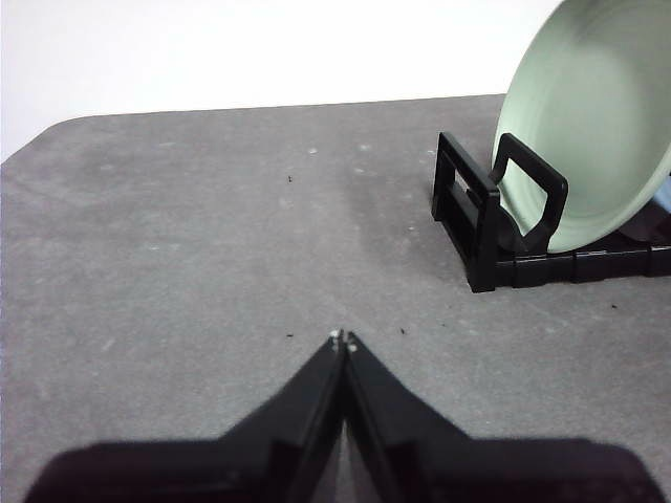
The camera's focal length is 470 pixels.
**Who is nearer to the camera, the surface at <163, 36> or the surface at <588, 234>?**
The surface at <588, 234>.

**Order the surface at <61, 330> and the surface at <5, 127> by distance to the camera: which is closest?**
The surface at <61, 330>.

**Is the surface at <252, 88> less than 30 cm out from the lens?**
No.

